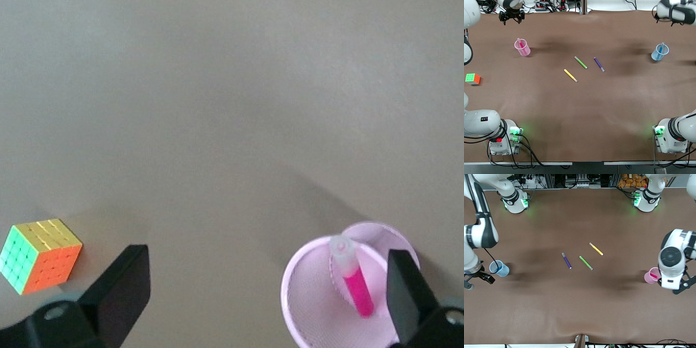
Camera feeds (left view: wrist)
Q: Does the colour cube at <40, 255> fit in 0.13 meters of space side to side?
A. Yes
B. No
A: A. Yes
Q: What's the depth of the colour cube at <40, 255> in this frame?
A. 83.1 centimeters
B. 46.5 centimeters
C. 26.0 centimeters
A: B. 46.5 centimeters
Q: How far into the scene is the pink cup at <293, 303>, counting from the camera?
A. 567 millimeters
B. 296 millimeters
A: B. 296 millimeters
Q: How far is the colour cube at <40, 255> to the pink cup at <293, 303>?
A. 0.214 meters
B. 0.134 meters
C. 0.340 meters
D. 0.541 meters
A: C. 0.340 meters
